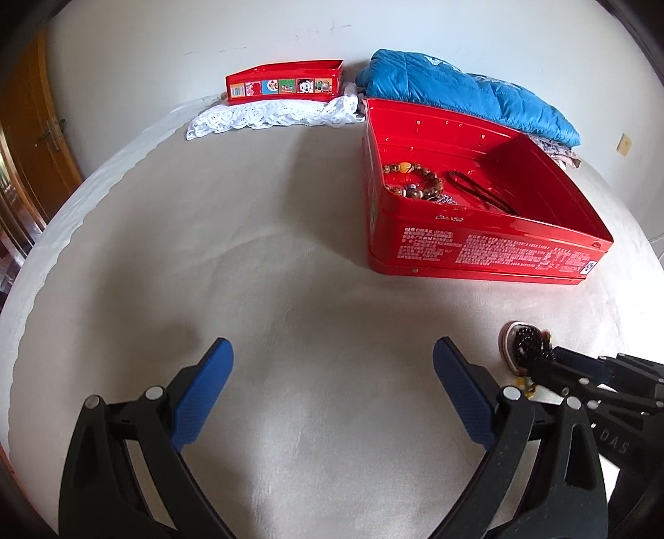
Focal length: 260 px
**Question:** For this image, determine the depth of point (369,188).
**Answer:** ~19.0 centimetres

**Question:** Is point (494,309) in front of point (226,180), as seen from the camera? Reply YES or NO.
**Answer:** YES

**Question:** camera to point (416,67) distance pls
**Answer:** ~32.9 centimetres

